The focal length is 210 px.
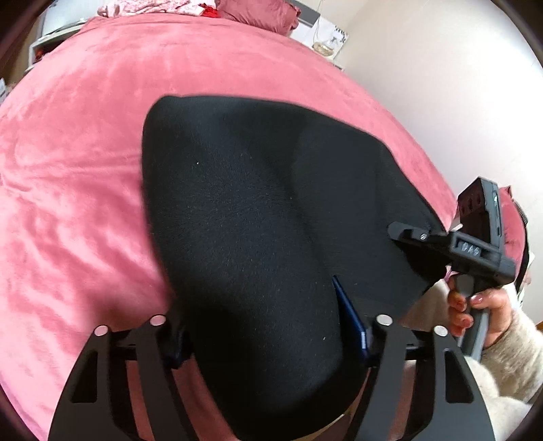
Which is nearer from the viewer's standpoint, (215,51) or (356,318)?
(356,318)

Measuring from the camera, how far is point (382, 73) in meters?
1.329

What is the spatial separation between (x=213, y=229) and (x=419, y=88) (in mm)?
1991

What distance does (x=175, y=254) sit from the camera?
0.289 feet

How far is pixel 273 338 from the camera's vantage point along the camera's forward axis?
0.228 feet

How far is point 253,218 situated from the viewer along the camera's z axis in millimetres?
91

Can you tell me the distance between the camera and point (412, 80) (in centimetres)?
113.7

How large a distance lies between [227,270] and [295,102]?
0.340 metres

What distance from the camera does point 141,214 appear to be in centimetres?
13.1

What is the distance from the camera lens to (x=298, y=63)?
0.558 meters

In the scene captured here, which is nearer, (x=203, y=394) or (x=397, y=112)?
(x=203, y=394)

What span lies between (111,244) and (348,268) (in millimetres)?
180

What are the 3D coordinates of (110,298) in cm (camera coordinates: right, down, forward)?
(-10.2, 4.6, 9.6)

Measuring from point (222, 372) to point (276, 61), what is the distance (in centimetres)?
64.8

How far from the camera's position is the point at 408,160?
52.7 centimetres

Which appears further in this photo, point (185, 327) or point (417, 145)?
point (417, 145)

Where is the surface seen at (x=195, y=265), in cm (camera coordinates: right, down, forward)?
(-3.2, 1.7, 8.2)

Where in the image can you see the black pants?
(257, 210)
